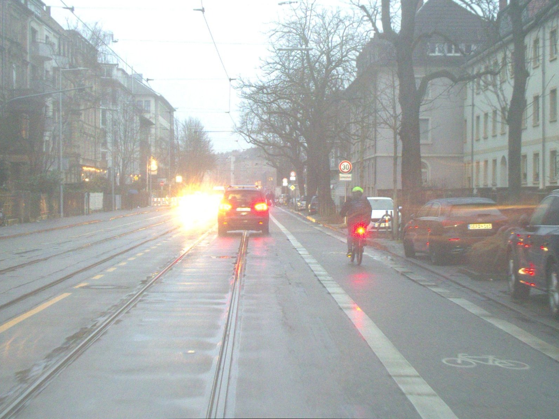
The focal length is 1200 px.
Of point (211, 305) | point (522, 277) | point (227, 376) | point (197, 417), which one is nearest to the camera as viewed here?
point (197, 417)

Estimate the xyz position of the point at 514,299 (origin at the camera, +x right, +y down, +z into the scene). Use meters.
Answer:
(3.62, 1.37, 18.52)

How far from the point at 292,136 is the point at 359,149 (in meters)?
3.19

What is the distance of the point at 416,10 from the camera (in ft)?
107

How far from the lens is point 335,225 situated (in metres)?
56.0

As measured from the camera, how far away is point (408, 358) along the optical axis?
37.8ft

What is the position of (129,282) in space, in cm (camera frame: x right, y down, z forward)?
(-256, 124, 2042)

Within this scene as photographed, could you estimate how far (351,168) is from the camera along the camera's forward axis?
5595cm

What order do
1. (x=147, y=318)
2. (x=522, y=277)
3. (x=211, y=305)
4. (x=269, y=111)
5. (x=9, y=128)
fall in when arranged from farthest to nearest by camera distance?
1. (x=9, y=128)
2. (x=269, y=111)
3. (x=522, y=277)
4. (x=211, y=305)
5. (x=147, y=318)

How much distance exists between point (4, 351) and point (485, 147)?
7017 centimetres

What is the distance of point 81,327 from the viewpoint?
13.6m

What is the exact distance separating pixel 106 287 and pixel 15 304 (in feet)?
10.2

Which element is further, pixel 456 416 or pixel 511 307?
pixel 511 307

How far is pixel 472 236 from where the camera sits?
2545cm

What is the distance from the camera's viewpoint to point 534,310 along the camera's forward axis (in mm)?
16708

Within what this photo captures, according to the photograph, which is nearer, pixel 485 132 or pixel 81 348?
pixel 81 348

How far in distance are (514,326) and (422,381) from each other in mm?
5123

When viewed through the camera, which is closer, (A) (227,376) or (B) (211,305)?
(A) (227,376)

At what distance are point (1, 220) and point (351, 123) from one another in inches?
655

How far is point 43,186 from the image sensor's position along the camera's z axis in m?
65.7

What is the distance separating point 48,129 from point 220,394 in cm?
6121

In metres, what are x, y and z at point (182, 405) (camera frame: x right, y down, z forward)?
(-0.72, 1.44, 8.87)

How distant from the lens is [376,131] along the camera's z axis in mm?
52572
